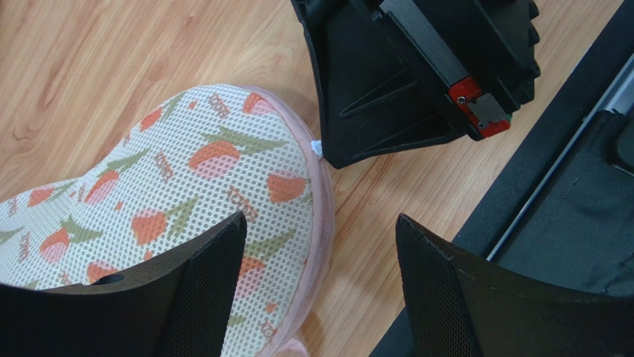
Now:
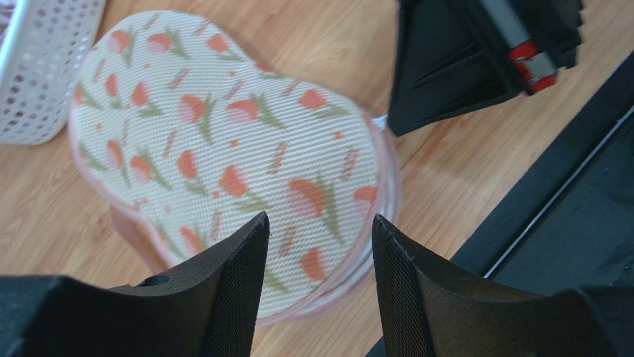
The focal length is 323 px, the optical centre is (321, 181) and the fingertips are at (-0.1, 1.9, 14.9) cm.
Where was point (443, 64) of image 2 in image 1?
[372, 91]
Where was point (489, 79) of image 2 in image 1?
[430, 110]
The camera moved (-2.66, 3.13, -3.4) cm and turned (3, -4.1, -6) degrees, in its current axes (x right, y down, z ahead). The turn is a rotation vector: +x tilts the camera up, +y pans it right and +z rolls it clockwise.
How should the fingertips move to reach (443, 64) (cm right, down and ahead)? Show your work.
In image 1: (372, 91)
Lens distortion: small
Corrected for the turn = (372, 91) rotated by (-3, 4.1, 6) degrees = (403, 115)
Shift in y = 115 - 64 = 51 px
Pixels from centre = 115 - 181 = -66 px
Depth = (focal length · move down - pixels from centre · move ahead) / shift = (323 · 3.13 - (-66) · (-3.4)) / 51 = (1010.99 - 224.4) / 51 = 786.59 / 51 = 15.4 cm
Right of the camera = (x - centre x) · depth / focal length = (443 - 321) · 15.4 / 323 = 5.8 cm
Down from the camera = (y - centre y) · depth / focal length = (64 - 181) · 15.4 / 323 = -5.6 cm
From the fingertips = (right, down, depth) - fingertips = (5.8, -5.6, 15.4) - (-0.1, 1.9, 14.9) = (5.9, -7.5, 0.5) cm
If I closed now, would that point be between the fingertips? no
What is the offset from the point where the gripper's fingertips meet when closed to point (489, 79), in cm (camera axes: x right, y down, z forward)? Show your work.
In image 1: (430, 110)
Lens distortion: small
Corrected for the turn = (430, 110) rotated by (-3, 4.1, 6) degrees = (461, 139)
Shift in y = 139 - 79 = 60 px
Pixels from centre = 139 - 181 = -42 px
Depth = (focal length · move down - pixels from centre · move ahead) / shift = (323 · 3.13 - (-42) · (-3.4)) / 60 = (1010.99 - 142.8) / 60 = 868.19 / 60 = 14.5 cm
Right of the camera = (x - centre x) · depth / focal length = (489 - 321) · 14.5 / 323 = 7.5 cm
Down from the camera = (y - centre y) · depth / focal length = (79 - 181) · 14.5 / 323 = -4.6 cm
From the fingertips = (right, down, depth) - fingertips = (7.5, -4.6, 14.5) - (-0.1, 1.9, 14.9) = (7.6, -6.5, -0.4) cm
If I closed now, would that point be between the fingertips? no
